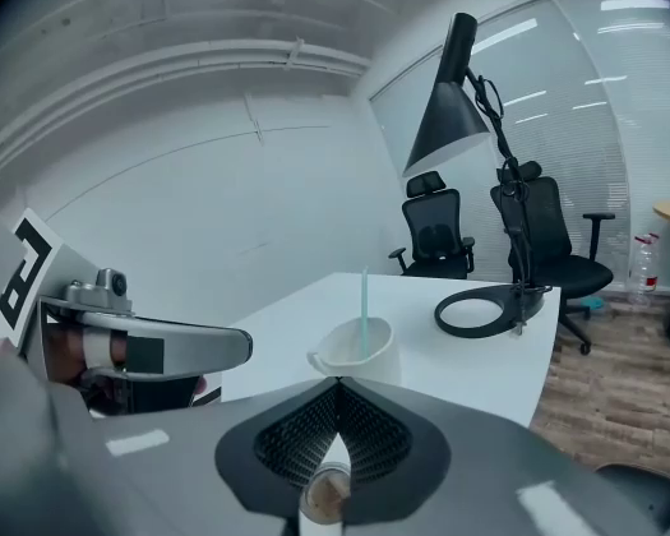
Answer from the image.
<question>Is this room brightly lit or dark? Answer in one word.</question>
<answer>Bright</answer>
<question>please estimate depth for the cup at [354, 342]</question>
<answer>0.9 ft.</answer>
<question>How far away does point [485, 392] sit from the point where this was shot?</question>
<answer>0.5 ft.</answer>
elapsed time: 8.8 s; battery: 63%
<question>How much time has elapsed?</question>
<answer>8.8 s</answer>
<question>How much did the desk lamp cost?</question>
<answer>Can't tell from the photo.</answer>
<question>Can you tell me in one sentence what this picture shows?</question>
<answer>A wide-angle view past a gripper shows a white table with a white mug and a black desk lamp on it, with two black office chairs behind.</answer>
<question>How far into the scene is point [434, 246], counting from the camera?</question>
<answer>5.0 ft.</answer>
